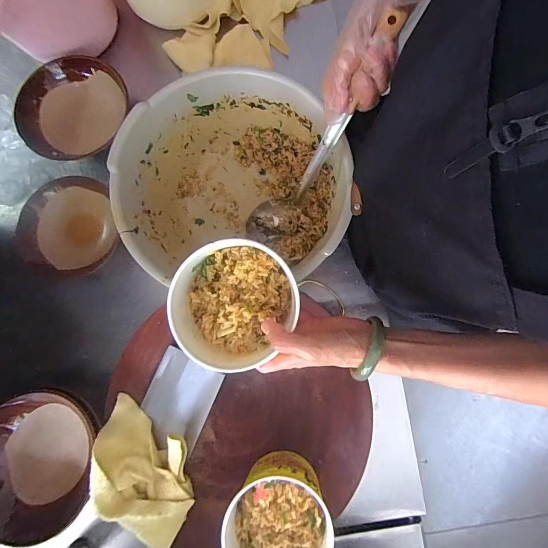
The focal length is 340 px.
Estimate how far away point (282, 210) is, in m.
0.417
